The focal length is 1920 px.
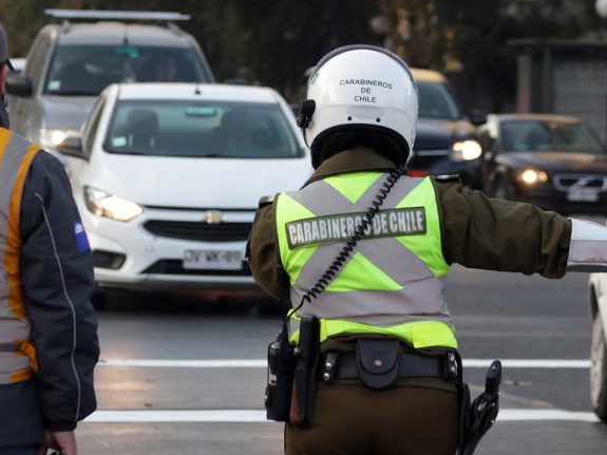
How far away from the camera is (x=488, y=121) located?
28850 millimetres

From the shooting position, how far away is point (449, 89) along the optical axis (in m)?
27.0

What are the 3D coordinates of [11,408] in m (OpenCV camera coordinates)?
(-0.66, 0.41, 4.29)

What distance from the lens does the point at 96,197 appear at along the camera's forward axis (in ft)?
44.3

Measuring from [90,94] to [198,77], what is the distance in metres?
1.13

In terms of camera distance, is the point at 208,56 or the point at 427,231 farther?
the point at 208,56

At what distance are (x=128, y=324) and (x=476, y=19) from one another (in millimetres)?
31822

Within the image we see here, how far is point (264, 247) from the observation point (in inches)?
178

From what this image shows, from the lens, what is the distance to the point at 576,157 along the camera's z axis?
86.5ft

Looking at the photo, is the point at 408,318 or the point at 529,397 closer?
the point at 408,318

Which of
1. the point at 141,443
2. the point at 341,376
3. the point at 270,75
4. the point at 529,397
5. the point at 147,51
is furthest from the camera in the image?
the point at 270,75

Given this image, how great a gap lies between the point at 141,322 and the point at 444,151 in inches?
470

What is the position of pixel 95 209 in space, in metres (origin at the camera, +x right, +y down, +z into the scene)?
(-1.46, -0.13, 13.47)

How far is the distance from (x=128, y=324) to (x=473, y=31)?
3141 cm

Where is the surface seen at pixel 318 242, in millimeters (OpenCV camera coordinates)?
(33, 34, 4383)

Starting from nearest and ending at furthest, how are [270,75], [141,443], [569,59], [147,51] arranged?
[141,443] → [147,51] → [569,59] → [270,75]

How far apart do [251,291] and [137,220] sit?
0.98 m

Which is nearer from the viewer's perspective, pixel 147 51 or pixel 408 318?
pixel 408 318

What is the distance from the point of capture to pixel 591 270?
183 inches

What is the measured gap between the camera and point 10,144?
4.35m

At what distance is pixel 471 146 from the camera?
24638 mm

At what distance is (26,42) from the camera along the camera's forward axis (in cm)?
6891

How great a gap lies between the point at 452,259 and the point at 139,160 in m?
9.64
